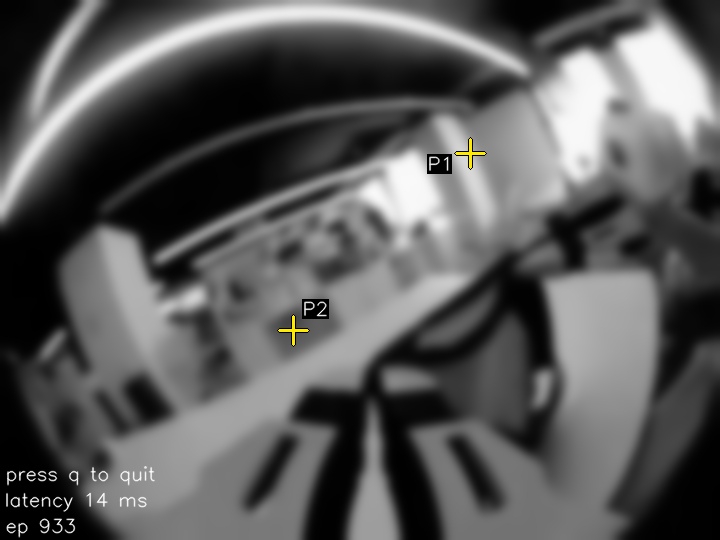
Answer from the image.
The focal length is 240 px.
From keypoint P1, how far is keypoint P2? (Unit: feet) 16.5
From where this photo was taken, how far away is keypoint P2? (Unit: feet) 14.6
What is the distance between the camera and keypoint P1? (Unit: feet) 13.7
